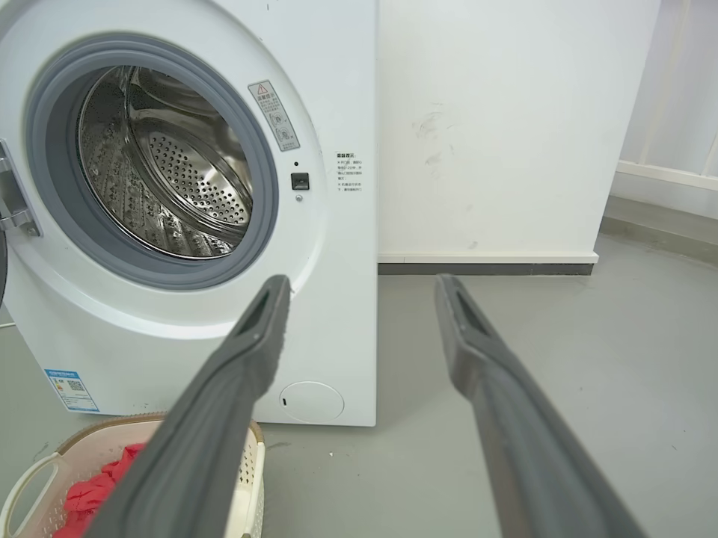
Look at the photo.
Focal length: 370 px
How far apart, point to point, are the point at <663, 362> and the point at <716, 100>, in inches? 41.2 inches
Can you measure the point at <26, 177> to the point at <405, 124>, in inches? 31.2 inches
Tell me how far into the scene the point at <716, 100> sits, measured from the camera. (Unit: inches) 48.6 inches
I'm checking: the point at <663, 362> further than 60 inches from the camera? no
how far apart the point at <104, 456> and the point at <496, 302>
(Unit: inches) 37.2 inches
Which is nearer in depth, the point at <496, 302> or the point at <104, 456>? the point at <104, 456>
In this image, which is closer: the point at <34, 52> or the point at <405, 124>? the point at <34, 52>
